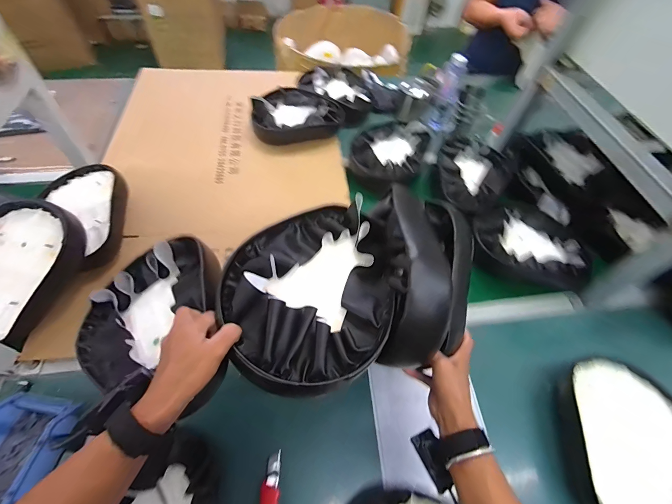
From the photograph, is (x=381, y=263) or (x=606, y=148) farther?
(x=606, y=148)

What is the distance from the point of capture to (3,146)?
95.9 centimetres

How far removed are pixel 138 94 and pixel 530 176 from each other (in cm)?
126.3

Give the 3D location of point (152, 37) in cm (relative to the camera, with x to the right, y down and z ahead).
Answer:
(-119.6, -140.0, 213.0)

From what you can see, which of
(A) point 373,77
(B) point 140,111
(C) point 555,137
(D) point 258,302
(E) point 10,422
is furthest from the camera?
(A) point 373,77

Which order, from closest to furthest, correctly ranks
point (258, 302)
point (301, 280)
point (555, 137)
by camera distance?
1. point (258, 302)
2. point (301, 280)
3. point (555, 137)

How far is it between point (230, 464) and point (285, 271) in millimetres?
398

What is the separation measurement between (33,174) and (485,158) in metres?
1.313

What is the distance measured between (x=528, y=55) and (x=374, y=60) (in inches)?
29.62

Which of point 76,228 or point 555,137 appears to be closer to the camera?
point 76,228

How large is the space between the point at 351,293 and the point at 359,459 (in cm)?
34.8

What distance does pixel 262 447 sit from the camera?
0.604 meters

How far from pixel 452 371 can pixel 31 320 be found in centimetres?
76.0

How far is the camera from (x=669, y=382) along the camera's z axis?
2.992 ft

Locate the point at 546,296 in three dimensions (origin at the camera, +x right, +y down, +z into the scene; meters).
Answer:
(0.505, 0.108, 0.785)

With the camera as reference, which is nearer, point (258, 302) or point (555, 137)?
point (258, 302)

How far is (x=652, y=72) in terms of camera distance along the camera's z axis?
69.2cm

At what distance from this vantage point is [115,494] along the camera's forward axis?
31.0 cm

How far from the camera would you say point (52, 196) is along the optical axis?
79.9 centimetres

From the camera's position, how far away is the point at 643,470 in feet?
1.795

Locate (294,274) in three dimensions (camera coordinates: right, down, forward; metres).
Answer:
(-0.057, 0.030, 0.447)

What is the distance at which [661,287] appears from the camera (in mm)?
821

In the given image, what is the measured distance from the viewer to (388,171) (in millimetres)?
919
